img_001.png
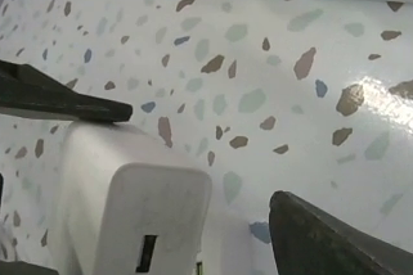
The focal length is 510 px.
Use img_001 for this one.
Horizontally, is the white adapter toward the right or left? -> left
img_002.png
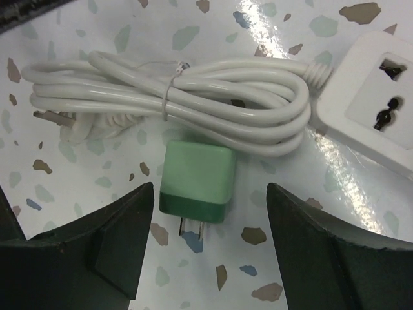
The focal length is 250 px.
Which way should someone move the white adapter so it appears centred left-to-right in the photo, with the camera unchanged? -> left
